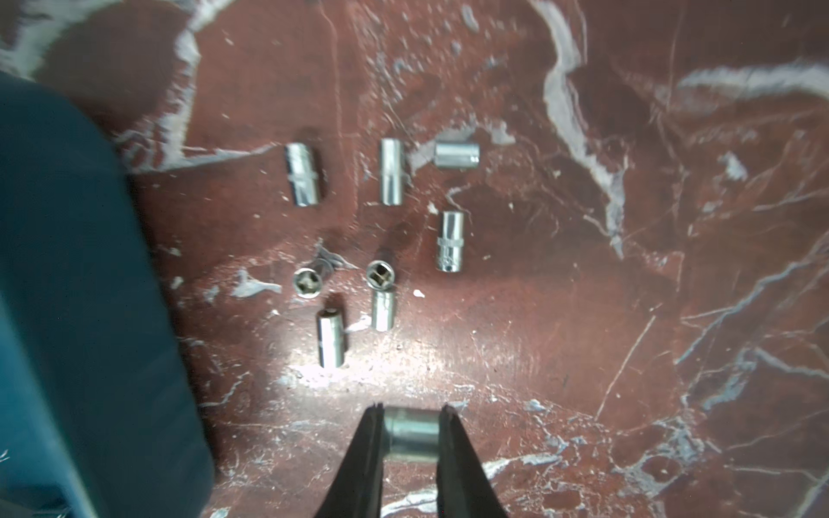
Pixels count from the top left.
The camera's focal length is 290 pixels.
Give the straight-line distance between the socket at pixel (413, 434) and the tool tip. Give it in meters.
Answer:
Looks like 0.006 meters.
